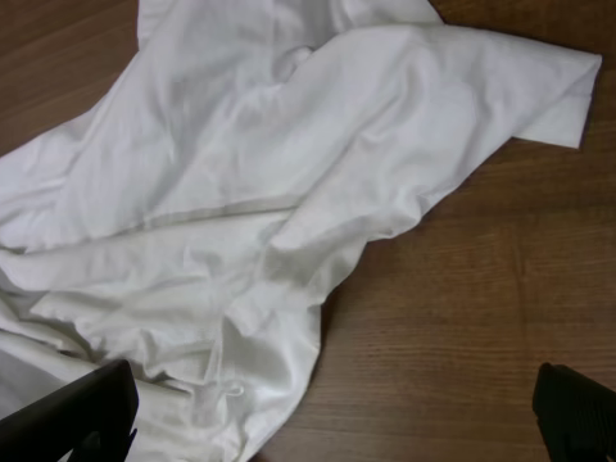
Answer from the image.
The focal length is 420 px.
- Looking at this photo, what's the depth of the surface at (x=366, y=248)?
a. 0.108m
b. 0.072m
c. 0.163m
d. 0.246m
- d. 0.246m
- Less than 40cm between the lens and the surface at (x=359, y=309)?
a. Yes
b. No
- a. Yes
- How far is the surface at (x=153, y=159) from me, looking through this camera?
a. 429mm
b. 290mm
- b. 290mm
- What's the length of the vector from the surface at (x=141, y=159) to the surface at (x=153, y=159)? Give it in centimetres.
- 0.9cm
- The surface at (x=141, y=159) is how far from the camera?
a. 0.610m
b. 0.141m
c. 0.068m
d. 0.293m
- d. 0.293m
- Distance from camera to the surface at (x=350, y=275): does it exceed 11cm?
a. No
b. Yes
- b. Yes
